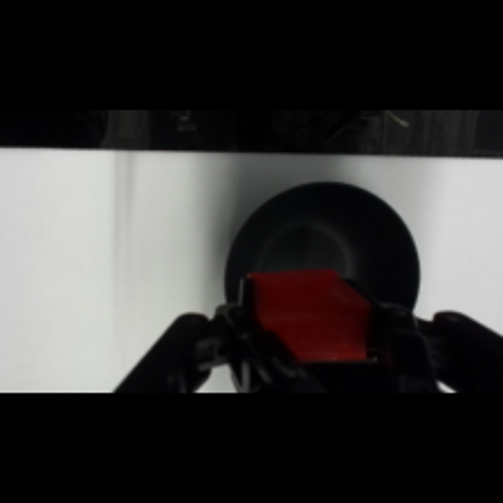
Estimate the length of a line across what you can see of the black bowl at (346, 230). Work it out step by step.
Physical span ≈ 16.0 cm
Edges: (236, 241), (413, 248)
Apparent span = √((413 − 236)² + (248 − 241)²) = 177 px
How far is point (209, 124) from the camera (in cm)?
99.6
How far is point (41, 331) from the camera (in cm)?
29.7
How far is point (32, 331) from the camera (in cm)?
29.7
